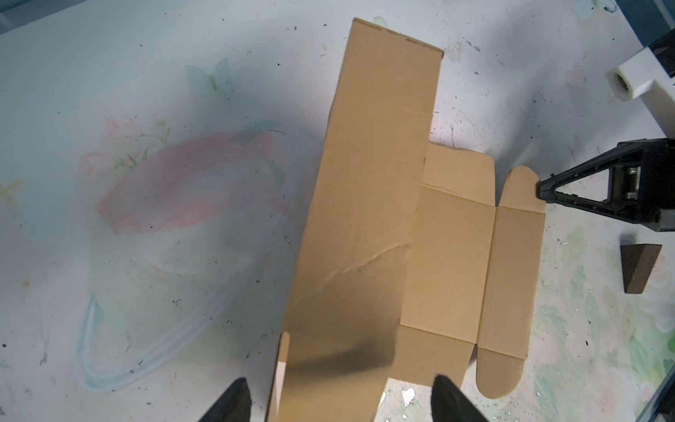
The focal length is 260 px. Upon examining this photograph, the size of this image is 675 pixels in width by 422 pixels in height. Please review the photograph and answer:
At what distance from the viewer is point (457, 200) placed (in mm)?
291

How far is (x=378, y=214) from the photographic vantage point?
12.5 centimetres

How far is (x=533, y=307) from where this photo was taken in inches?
12.00

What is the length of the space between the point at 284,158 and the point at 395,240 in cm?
18.3

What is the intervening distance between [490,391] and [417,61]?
1.008 ft

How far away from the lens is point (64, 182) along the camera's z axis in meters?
0.233

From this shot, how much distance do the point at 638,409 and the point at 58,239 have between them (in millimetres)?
663

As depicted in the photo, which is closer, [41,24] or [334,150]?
[334,150]

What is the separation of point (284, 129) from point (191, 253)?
0.145m

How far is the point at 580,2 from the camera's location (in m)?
0.403

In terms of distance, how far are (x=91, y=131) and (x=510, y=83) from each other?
46.6cm

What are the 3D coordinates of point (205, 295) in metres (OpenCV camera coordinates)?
(-0.121, 0.073, 0.238)

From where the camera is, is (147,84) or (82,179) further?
(147,84)

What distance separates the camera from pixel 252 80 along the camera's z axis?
0.928 ft

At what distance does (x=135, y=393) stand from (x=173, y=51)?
0.968 ft

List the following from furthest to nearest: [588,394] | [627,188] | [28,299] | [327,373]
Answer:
[588,394] → [627,188] → [28,299] → [327,373]

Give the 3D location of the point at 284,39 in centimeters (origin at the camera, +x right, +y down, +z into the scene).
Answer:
(-5.7, -17.1, 29.8)

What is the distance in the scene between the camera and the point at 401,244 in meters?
0.123

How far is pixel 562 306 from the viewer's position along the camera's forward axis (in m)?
0.313

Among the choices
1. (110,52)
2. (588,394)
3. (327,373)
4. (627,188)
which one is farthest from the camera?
(588,394)

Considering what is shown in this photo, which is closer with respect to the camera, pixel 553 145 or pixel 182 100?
pixel 182 100

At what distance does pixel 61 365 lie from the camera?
8.22 inches

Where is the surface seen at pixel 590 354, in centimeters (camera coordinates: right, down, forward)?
(31.6, 16.7, 31.1)
